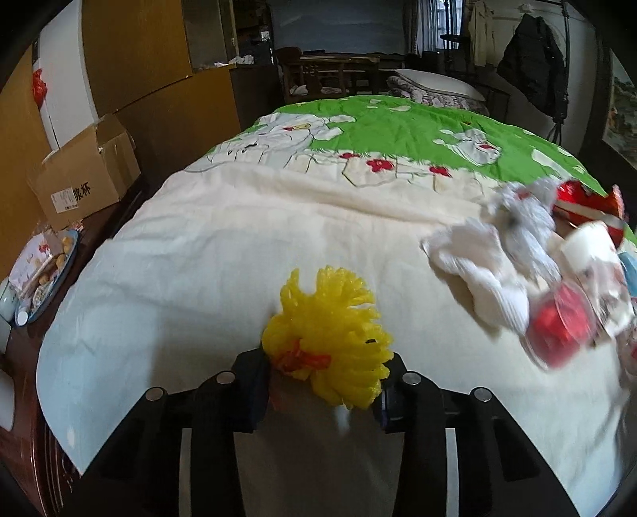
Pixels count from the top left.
Is the spot at (318, 68) further away from the camera than the spot at (451, 108)?
A. Yes
B. No
Answer: A
Which is nearer to us in this shot, the spot at (165, 220) or the spot at (133, 338)?
A. the spot at (165, 220)
B. the spot at (133, 338)
Answer: B
In this image, which is closer: the spot at (469, 273) or the spot at (459, 103)?
A. the spot at (469, 273)
B. the spot at (459, 103)
Answer: A
Less than 9 cm from the camera: is that where the spot at (116, 341) is?
A. No
B. Yes
Answer: A
How far is the spot at (165, 220) located from the spot at (469, 273)?
A. 25.3 cm
B. 12.2 cm
Answer: A
